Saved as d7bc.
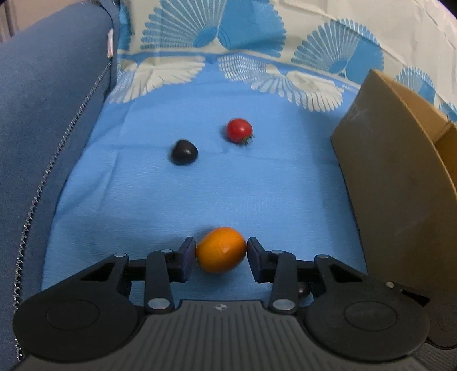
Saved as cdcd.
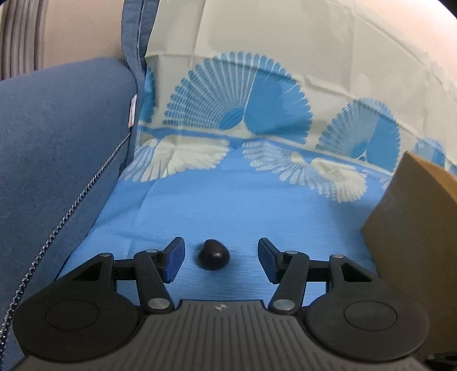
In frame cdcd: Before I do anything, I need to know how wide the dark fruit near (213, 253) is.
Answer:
Probably around 1.1 in.
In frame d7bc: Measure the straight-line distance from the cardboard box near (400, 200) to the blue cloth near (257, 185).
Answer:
My estimate is 6.3 in.
